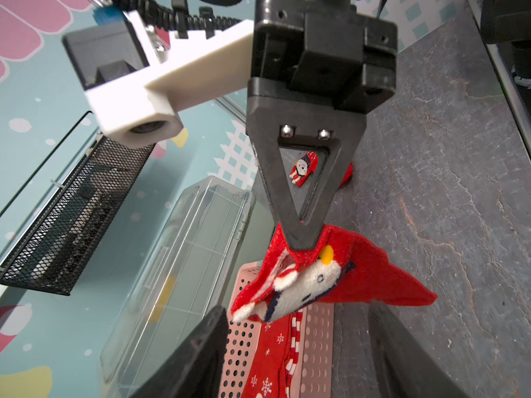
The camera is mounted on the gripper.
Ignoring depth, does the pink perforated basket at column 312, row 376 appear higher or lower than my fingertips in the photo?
lower
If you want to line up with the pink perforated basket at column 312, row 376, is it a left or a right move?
right
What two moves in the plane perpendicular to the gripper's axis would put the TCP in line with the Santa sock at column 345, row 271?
right: 3.7cm, then down: 3.7cm
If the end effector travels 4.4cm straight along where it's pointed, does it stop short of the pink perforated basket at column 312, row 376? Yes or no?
yes
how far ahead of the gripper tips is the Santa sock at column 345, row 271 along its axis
6.2cm
